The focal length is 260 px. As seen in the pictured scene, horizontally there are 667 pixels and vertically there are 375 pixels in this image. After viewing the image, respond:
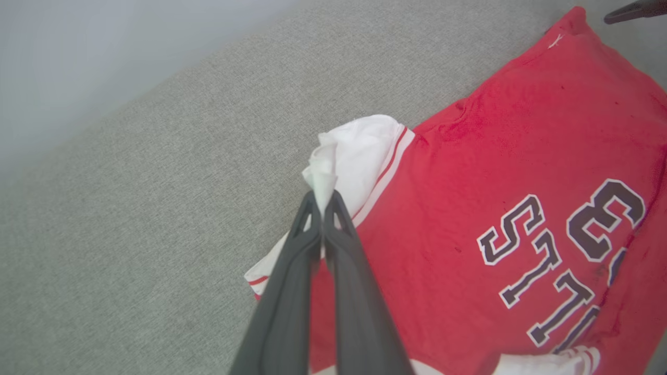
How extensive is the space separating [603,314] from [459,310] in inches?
4.45

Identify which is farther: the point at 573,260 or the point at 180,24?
the point at 180,24

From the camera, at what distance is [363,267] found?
6.7 centimetres

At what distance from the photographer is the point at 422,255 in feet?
0.619

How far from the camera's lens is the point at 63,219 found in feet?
0.683

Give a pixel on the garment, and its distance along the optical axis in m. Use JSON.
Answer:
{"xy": [499, 150], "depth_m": 0.219}

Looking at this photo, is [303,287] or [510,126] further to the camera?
[510,126]

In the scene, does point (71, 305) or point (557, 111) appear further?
point (557, 111)

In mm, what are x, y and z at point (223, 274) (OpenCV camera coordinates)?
(-81, 72, 186)

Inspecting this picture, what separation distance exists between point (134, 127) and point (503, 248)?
0.344m

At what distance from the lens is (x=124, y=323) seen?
0.176 metres

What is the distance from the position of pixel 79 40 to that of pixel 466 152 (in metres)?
0.492

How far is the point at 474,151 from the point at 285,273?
0.208 meters

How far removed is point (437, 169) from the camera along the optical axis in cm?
21.2

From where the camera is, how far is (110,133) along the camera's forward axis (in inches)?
9.66

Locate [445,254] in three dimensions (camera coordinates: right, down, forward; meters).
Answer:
(0.083, 0.058, 0.189)

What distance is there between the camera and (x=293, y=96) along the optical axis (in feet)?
0.806

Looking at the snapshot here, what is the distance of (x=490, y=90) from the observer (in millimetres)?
241
